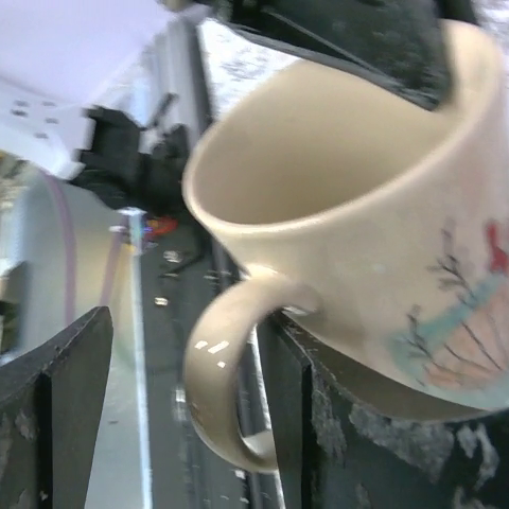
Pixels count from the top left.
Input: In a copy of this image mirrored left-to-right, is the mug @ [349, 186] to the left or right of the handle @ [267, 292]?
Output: Left.
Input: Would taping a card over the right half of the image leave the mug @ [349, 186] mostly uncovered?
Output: No.
